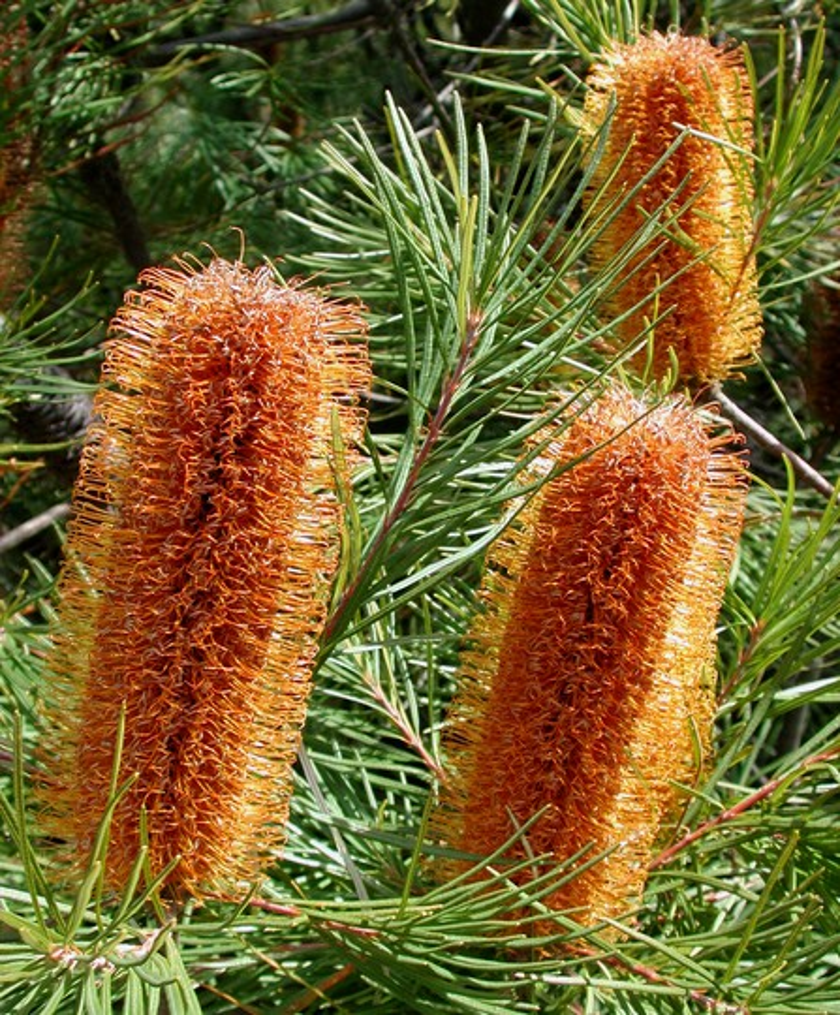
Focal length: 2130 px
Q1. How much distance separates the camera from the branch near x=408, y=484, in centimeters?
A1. The depth of the branch near x=408, y=484 is 56 cm.

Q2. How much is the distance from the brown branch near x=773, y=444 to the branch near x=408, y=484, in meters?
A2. The direct distance between the brown branch near x=773, y=444 and the branch near x=408, y=484 works out to 0.17 m.

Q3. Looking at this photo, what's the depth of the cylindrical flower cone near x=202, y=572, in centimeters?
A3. The cylindrical flower cone near x=202, y=572 sits 53 cm from the camera.

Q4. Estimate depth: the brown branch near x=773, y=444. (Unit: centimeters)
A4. The camera is separated from the brown branch near x=773, y=444 by 68 cm.

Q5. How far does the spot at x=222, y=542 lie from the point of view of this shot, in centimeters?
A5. From where the picture was taken, the spot at x=222, y=542 is about 53 cm away.

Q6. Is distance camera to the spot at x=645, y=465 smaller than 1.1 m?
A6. yep

